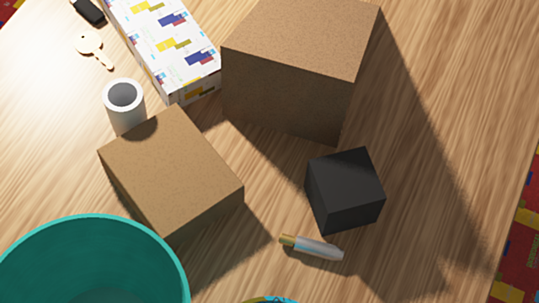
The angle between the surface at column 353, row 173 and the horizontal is 0°.
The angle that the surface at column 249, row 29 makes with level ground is 31°.
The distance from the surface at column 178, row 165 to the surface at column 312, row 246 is 128 mm.
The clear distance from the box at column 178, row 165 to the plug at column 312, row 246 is 44 mm.
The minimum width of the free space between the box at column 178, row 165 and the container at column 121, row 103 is 5 mm.
